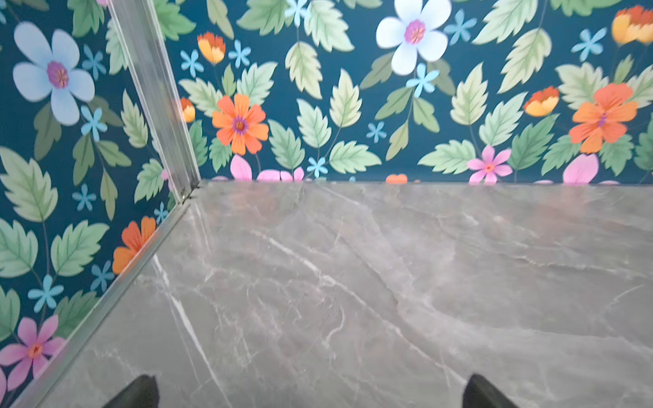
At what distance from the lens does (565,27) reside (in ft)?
1.241

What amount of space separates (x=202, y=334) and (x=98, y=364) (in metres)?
0.081

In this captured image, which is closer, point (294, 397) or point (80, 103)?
point (294, 397)

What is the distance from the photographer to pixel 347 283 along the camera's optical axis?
30.0cm

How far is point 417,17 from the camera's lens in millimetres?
384

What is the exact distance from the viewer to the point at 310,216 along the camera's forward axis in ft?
1.293

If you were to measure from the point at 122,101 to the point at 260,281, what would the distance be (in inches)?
11.82

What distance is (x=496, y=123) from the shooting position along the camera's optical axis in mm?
435

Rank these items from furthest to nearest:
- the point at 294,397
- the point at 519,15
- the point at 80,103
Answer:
the point at 519,15
the point at 80,103
the point at 294,397

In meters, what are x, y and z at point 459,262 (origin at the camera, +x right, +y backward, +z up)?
(0.135, -0.320, -0.057)

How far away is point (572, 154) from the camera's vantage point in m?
0.447

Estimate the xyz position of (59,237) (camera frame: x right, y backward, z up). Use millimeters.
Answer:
(-279, -309, -33)

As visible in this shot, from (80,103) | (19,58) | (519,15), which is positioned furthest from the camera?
(519,15)

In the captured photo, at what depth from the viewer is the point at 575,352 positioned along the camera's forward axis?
241 mm

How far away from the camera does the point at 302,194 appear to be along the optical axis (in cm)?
43.9

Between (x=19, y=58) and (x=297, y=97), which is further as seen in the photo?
(x=297, y=97)

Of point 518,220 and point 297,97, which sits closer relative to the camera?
point 518,220

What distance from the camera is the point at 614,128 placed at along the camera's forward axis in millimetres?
425

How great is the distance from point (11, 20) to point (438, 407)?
1.513ft

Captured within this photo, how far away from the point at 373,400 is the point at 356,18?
1.259 ft

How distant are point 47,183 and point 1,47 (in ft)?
0.377

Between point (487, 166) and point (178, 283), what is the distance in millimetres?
435

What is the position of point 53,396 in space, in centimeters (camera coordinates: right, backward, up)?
(-20.4, -21.7, -13.5)
